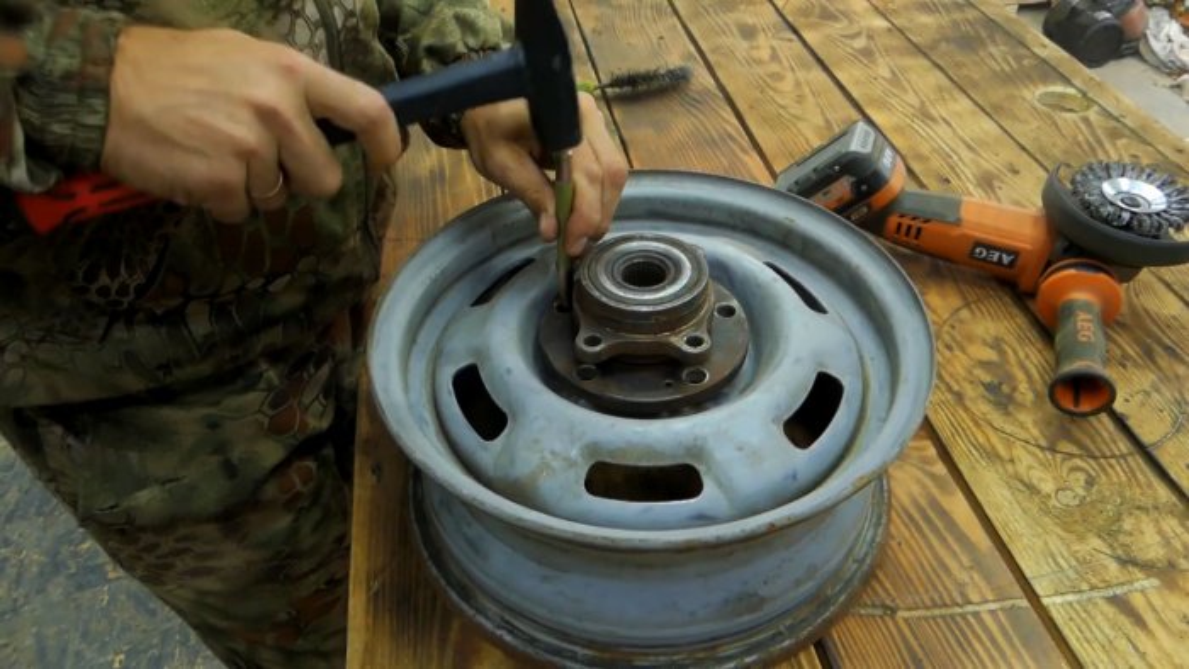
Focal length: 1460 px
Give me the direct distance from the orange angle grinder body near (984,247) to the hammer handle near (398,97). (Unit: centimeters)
53.1 centimeters

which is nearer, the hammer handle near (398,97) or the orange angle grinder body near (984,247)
the hammer handle

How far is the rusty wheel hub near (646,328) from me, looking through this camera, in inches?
33.5 inches

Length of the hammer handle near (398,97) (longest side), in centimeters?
27.9 centimeters

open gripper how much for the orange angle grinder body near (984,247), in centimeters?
9.8 centimeters

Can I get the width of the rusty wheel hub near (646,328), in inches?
4.8 inches

